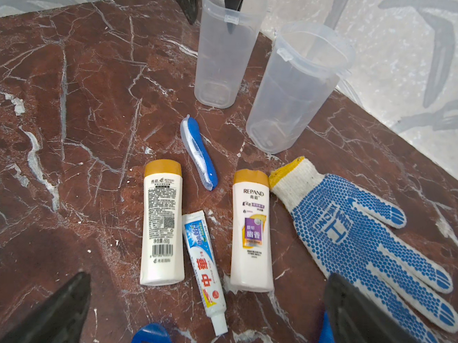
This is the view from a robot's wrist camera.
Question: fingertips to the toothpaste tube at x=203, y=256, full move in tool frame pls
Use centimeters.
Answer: 0.3 centimeters left, 10.1 centimeters down, 9.8 centimeters forward

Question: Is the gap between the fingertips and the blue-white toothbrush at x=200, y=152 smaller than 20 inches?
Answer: yep

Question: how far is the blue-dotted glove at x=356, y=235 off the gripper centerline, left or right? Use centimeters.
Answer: 17.5 centimeters right

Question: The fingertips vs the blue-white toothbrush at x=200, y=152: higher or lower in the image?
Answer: lower

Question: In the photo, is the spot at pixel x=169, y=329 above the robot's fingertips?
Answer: nope

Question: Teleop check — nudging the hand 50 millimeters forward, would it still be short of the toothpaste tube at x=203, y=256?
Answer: yep

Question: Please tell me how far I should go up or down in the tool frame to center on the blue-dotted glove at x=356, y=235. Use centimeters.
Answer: 11.9 centimeters down

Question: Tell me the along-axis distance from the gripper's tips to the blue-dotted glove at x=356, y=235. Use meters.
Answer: 0.142 meters

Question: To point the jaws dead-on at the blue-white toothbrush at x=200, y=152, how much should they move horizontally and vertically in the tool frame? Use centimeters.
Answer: 0.9 centimeters left, 4.7 centimeters down

